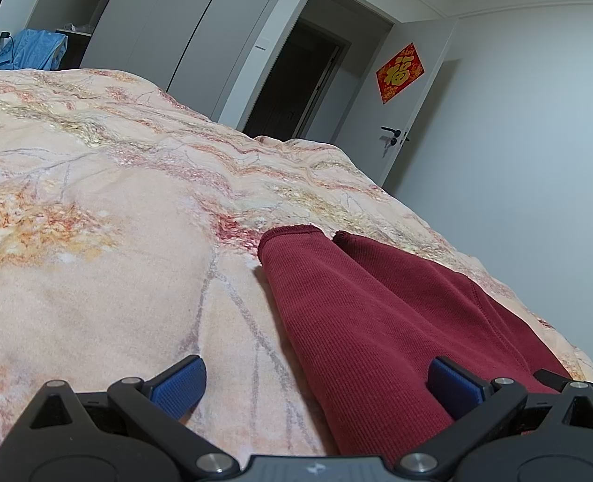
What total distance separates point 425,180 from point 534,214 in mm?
972

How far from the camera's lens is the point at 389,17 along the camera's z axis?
8.322 ft

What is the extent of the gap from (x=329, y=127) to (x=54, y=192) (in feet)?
13.33

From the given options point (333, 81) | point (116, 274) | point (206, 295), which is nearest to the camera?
point (116, 274)

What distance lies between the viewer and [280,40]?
8.084 ft

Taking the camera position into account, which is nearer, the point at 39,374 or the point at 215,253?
the point at 39,374

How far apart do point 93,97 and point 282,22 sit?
2.07 m

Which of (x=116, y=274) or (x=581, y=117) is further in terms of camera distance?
(x=581, y=117)

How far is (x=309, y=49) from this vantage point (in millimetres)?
3959

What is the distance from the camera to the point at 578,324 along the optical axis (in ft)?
3.61

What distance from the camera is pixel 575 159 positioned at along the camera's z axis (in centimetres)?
128.2

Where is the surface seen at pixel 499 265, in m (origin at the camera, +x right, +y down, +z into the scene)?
(1.067, 0.110, 1.615)

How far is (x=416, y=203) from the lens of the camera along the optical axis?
2377 millimetres

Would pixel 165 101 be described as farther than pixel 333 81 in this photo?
No

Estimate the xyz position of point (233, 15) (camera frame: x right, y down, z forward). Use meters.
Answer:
(-0.512, -1.774, 2.285)

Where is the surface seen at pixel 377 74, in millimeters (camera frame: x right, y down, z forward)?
(638, -1387, 2594)

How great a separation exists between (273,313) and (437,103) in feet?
9.01

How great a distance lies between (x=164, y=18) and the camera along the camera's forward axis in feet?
7.05

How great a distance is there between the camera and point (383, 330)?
0.15 m

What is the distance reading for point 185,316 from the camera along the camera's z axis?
166 millimetres

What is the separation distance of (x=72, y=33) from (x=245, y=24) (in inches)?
57.26

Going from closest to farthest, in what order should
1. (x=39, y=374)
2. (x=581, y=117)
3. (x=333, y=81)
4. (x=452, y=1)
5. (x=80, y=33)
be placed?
(x=39, y=374) < (x=581, y=117) < (x=80, y=33) < (x=452, y=1) < (x=333, y=81)

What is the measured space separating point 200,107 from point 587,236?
2.65 metres
